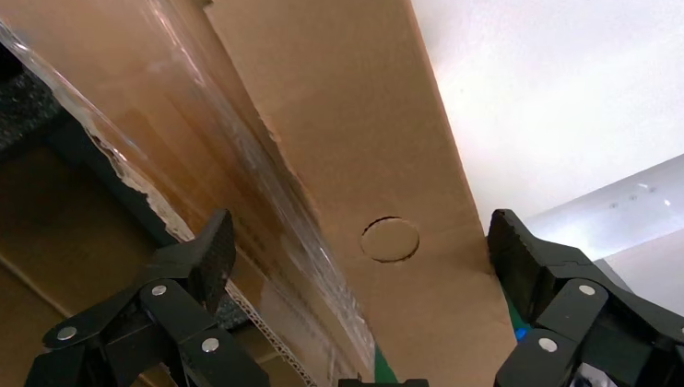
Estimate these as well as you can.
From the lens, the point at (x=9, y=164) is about 16.2 inches away.
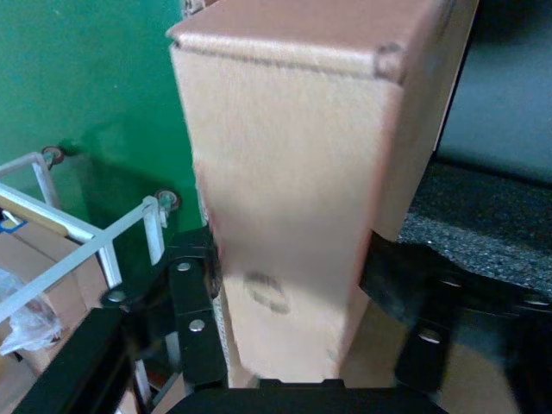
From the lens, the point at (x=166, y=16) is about 29.5 inches away.
